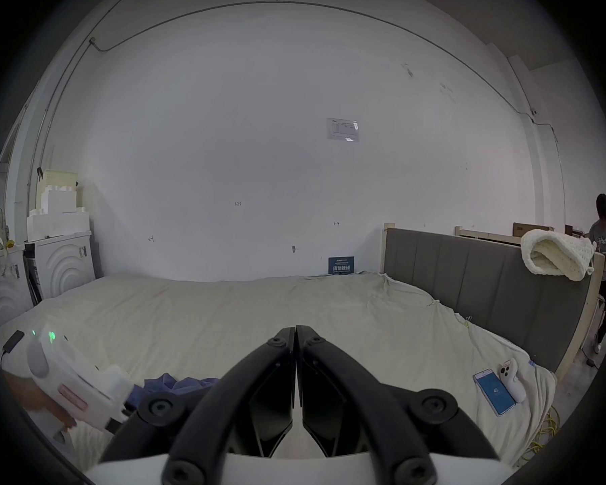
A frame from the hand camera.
For this image, determine the depth of the point at (297, 196).
The camera sees the point at (297, 196) at a depth of 1.146 m.
From the camera, how far is the point at (296, 284)?
The camera is separated from the point at (296, 284) by 1.019 m.
I want to know how far the point at (363, 239) is from the camera.
The depth of the point at (363, 239) is 1.242 m.
Which is more close to camera, the point at (269, 170) or the point at (434, 353)?
In the comparison between the point at (269, 170) and the point at (434, 353), the closer to the camera is the point at (434, 353).
